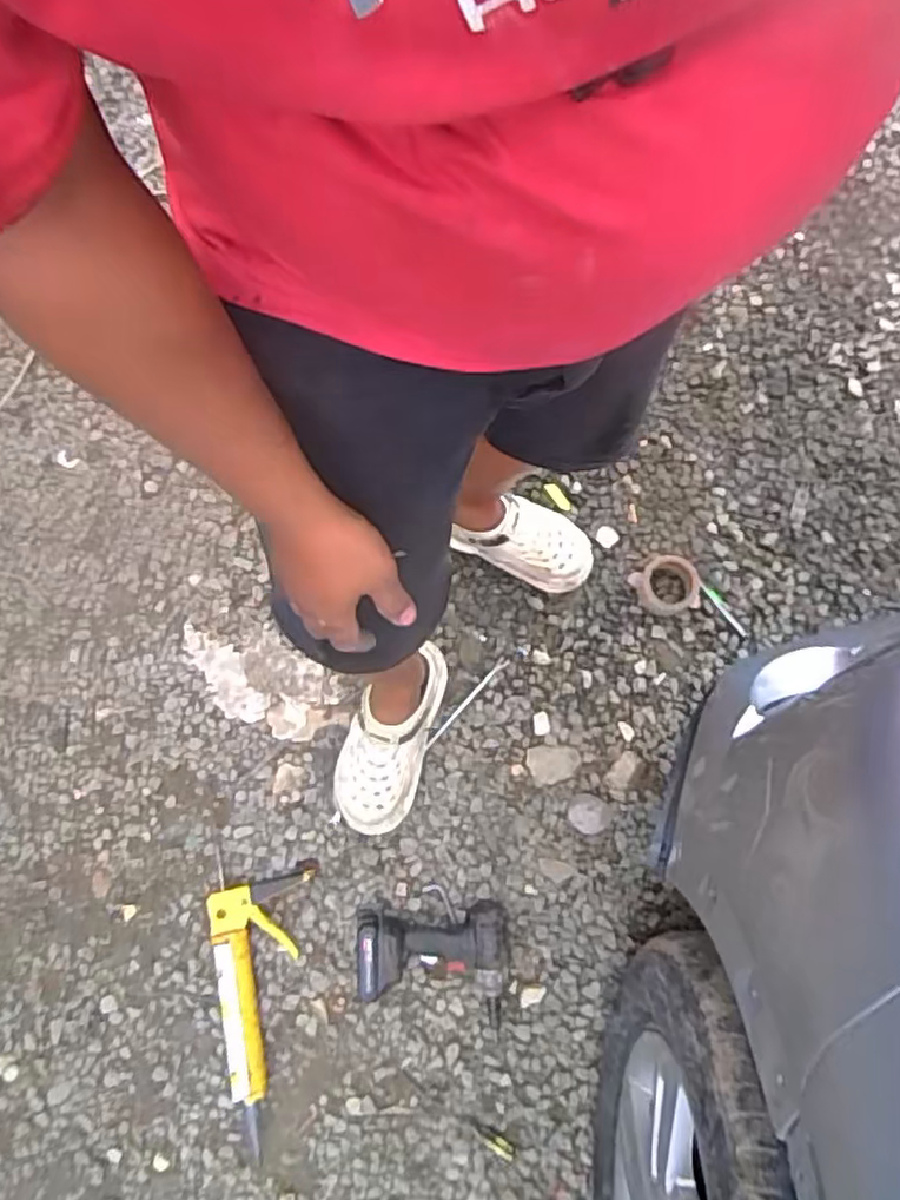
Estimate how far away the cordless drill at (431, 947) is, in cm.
115.9
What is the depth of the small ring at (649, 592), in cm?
132.6
